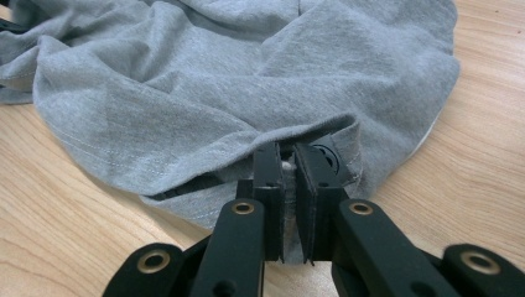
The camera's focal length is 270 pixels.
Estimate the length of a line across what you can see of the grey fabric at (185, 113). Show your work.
Physical span ≈ 24.6 cm
Endpoints: (40, 113), (437, 113)
Span in the image = 437 − 40 = 397 px
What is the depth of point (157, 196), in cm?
13.8
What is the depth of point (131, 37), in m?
0.219
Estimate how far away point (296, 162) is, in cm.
10.0
